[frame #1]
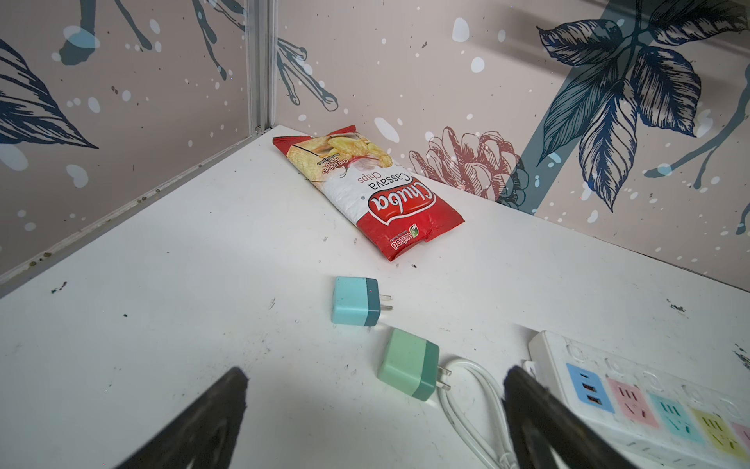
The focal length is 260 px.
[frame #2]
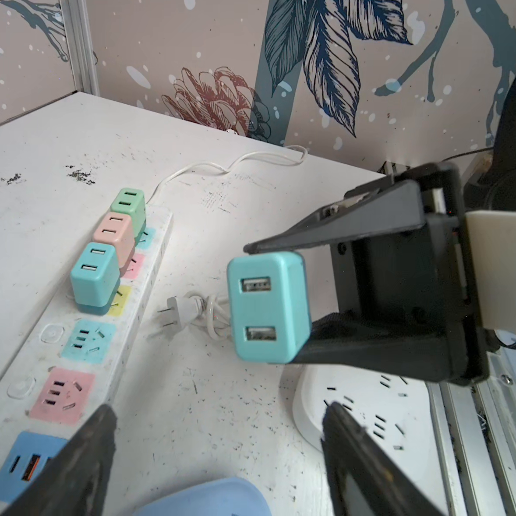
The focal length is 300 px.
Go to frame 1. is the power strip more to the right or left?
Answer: right
